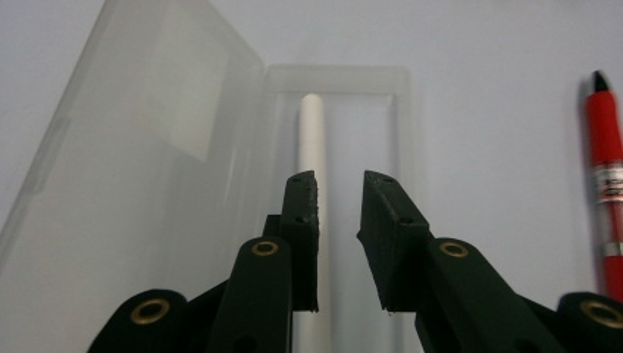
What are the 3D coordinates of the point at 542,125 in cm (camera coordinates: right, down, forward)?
(11.9, -2.6, 16.2)

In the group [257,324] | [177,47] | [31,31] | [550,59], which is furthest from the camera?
[31,31]

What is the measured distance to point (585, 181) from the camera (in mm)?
150

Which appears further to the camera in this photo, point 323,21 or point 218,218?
point 323,21

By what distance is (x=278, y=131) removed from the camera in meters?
0.17

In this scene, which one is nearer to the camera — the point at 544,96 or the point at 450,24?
the point at 544,96

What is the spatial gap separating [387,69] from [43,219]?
0.635ft

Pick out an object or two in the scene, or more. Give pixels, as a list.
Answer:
- clear plastic case (334, 81)

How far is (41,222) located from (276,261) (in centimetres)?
14.9

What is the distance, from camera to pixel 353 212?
15.3cm

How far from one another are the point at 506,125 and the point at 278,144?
0.388 feet

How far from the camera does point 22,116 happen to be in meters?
0.19

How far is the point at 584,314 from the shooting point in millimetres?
55

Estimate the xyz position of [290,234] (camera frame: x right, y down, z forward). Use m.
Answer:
(-0.005, 0.014, 0.078)

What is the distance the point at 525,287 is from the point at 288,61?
16.6 cm

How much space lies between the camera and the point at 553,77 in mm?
172

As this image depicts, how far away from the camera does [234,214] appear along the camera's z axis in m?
0.16

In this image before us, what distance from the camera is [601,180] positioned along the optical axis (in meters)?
0.14
